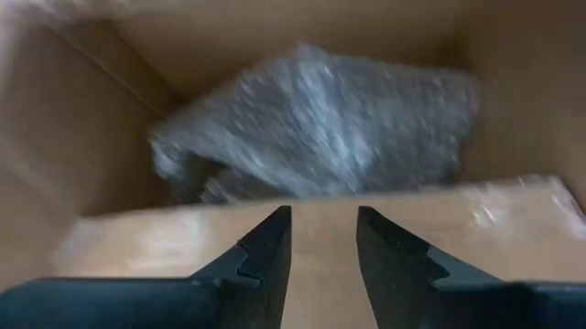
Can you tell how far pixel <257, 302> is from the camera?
The depth is 5.3 centimeters.
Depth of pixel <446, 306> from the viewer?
Its depth is about 5.3 centimeters.
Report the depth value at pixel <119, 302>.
It's about 3.5 centimeters away.
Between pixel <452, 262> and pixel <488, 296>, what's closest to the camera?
Pixel <488, 296> is the nearer one.
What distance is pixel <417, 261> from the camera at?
Looks like 6.5 centimeters.
